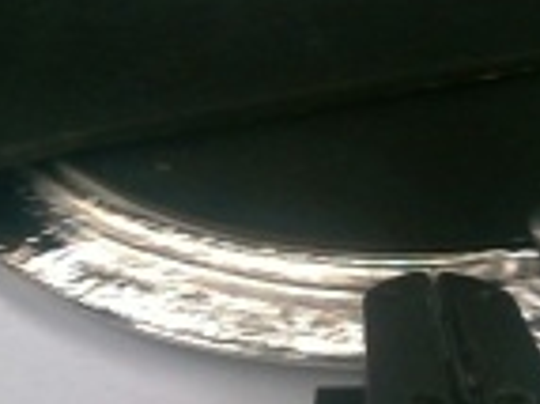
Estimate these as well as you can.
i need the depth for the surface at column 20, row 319 about 4.9 in
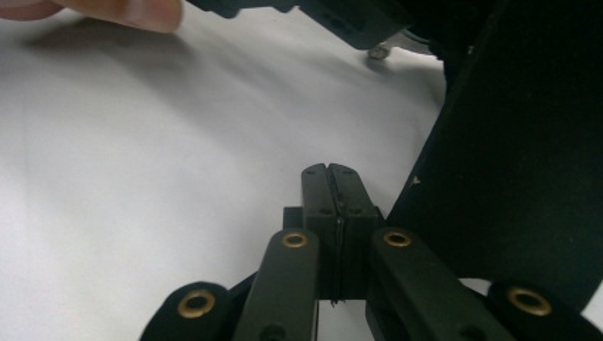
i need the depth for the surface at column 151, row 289 about 3.9 in
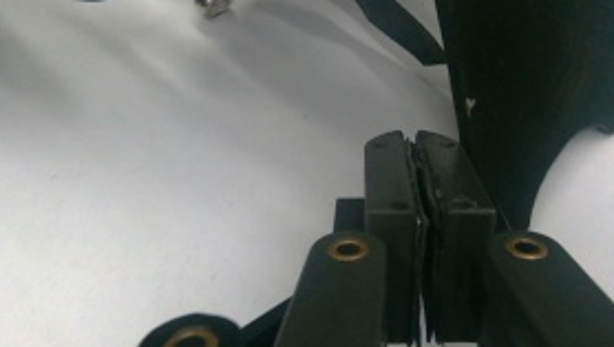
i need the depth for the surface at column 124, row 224 about 5.0 in
